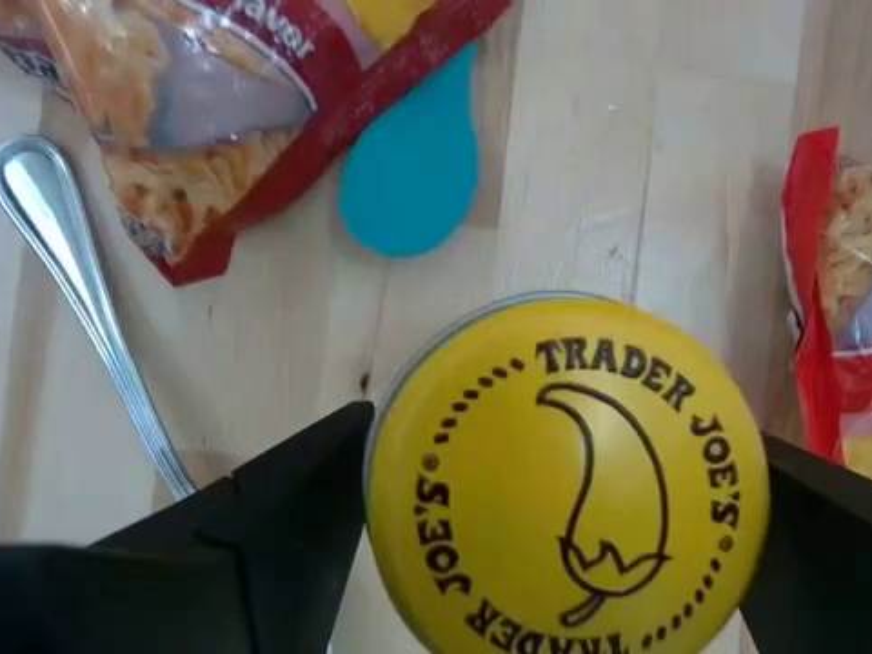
1. Quick one: is the ramen packet near <226, 89> closer to the lens than the yellow lid near <569, 478>, or farther?
farther
2. Please say whether the yellow lid near <569, 478> appears left or right of the ramen packet near <226, 89> in the photo.
right
3. which way does the blue spoon near <411, 166> move in the image to get to the yellow lid near <569, 478>, up or down?
down
4. In image coordinates, must the yellow lid near <569, 478> move up or down to reach the ramen packet near <226, 89>?
up
5. Which horizontal direction in the frame should the gripper slide to line up with the blue spoon near <411, 166>?
left
6. To be at the yellow lid near <569, 478>, must the blue spoon near <411, 166> go farther from the camera or closer to it?
closer
